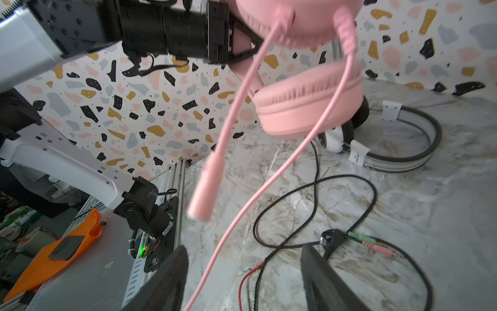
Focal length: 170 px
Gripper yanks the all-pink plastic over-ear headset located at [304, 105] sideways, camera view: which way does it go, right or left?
left
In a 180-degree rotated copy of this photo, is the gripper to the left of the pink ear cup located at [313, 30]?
no
